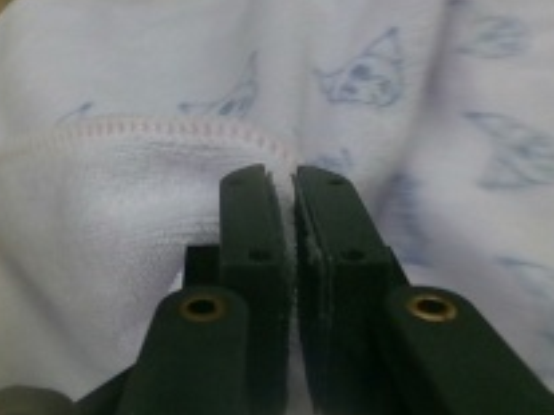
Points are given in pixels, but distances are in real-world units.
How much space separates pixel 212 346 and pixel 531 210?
107 millimetres

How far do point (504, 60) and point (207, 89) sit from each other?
0.329ft

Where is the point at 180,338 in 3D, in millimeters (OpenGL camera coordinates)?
(-11, -15, -66)

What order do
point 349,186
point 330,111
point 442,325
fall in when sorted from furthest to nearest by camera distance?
point 330,111
point 349,186
point 442,325

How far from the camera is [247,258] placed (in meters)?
0.081

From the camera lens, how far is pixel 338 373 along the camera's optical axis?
8.3 cm

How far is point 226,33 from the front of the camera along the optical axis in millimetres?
220

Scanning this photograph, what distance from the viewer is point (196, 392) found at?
0.191 ft

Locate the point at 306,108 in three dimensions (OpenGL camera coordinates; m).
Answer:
(0.008, 0.029, -0.168)

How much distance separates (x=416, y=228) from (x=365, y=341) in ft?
0.249

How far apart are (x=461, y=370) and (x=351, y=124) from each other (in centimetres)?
10.0

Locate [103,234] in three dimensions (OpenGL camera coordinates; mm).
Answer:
(-38, -6, -125)

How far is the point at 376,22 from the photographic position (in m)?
0.170

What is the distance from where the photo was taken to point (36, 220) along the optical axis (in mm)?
144

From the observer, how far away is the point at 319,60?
172 millimetres

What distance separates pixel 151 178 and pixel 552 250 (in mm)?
91

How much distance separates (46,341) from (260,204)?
85 mm

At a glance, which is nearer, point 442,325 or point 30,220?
point 442,325

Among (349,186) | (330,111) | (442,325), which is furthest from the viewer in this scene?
(330,111)

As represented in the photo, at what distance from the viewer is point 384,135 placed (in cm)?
15.2

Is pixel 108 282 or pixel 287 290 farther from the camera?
pixel 108 282

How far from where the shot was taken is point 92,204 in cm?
13.0

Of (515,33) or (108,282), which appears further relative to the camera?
(515,33)
